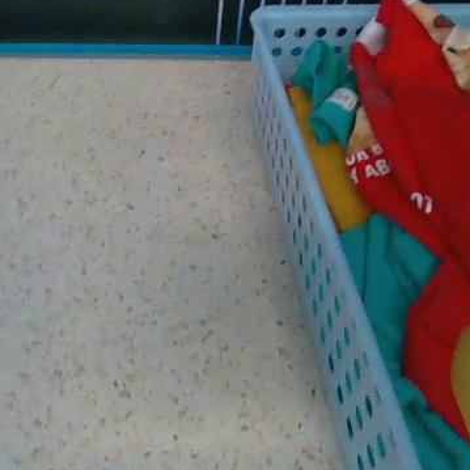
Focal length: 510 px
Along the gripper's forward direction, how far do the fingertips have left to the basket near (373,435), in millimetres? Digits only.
63
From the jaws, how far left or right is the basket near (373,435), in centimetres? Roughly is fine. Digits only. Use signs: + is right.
7
